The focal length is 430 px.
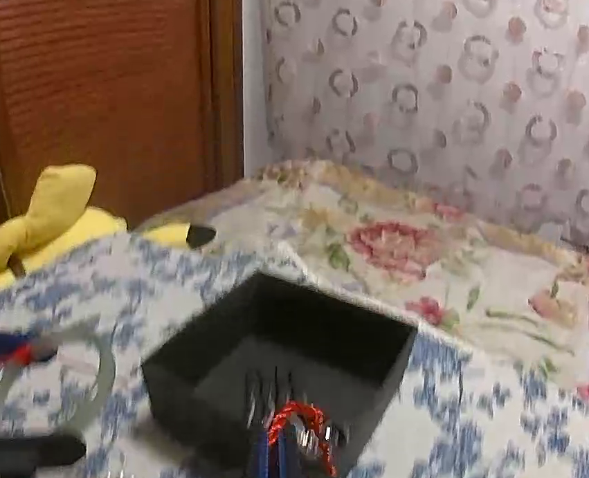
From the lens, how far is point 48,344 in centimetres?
18.3

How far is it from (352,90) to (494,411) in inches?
78.59

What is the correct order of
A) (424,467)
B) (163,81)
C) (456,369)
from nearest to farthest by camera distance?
(424,467) < (456,369) < (163,81)

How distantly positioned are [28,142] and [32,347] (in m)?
0.824

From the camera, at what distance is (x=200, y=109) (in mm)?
1311

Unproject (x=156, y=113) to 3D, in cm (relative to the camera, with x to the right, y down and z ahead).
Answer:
(-38.3, -37.4, 115.0)

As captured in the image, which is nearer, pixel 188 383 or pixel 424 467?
pixel 424 467

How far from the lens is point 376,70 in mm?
1960

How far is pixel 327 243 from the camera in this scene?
1095mm

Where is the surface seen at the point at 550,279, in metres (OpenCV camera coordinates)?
(0.696, 0.073, 1.010)

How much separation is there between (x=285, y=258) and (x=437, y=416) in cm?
65.7

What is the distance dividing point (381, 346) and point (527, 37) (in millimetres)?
1885

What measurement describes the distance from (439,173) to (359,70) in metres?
0.639

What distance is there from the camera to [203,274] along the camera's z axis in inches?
16.74

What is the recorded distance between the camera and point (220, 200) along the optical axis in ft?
4.038

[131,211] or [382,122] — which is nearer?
[131,211]

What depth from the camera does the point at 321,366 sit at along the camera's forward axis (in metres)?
0.310

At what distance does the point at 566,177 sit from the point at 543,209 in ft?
0.668

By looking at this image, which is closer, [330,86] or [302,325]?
[302,325]

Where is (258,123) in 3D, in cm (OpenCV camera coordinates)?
(-19.6, -66.7, 237.6)

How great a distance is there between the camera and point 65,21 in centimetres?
79.7

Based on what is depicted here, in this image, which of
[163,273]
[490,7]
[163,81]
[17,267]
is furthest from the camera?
[490,7]

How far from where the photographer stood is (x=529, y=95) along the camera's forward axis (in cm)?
164.2
